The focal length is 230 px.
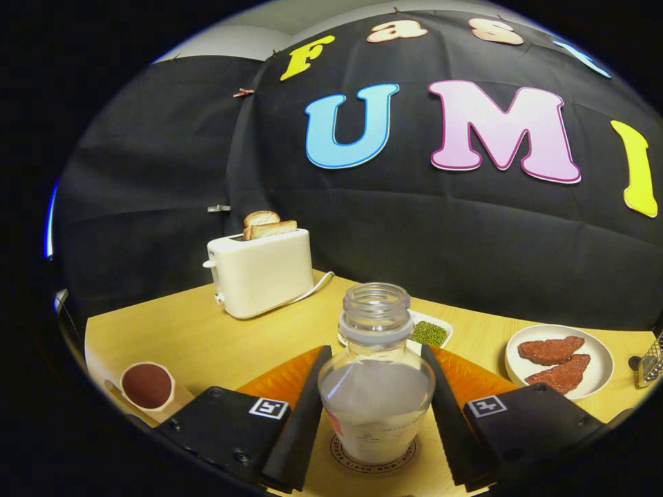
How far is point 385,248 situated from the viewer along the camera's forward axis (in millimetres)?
531

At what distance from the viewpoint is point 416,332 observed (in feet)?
1.07

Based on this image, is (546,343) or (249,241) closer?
(546,343)

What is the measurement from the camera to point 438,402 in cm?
6.9

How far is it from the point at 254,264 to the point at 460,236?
0.41 metres

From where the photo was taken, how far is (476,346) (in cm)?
27.0

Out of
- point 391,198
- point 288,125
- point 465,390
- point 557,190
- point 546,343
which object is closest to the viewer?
point 465,390

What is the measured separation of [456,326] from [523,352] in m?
0.14

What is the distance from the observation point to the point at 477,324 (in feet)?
1.07

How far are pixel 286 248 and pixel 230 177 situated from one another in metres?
0.77

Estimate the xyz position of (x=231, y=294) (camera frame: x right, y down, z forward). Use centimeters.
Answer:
(-19.2, 9.4, 39.0)

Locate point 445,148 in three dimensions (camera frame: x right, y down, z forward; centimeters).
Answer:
(22.8, -25.1, 39.4)

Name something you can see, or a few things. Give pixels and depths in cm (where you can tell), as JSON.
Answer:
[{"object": "wooden table", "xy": [208, 345], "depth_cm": 31.5}, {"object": "white plate", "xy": [598, 366]}, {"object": "cream toaster", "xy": [262, 271], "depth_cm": 41.4}, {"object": "round coaster", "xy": [374, 461]}, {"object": "cup", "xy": [148, 386]}, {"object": "bottle", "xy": [376, 386], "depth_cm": 8.0}]

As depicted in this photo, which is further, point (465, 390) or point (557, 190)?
point (557, 190)

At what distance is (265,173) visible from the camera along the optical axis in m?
0.82

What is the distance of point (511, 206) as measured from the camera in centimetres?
33.1

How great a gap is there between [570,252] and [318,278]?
2.002 feet

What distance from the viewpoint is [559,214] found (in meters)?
0.26
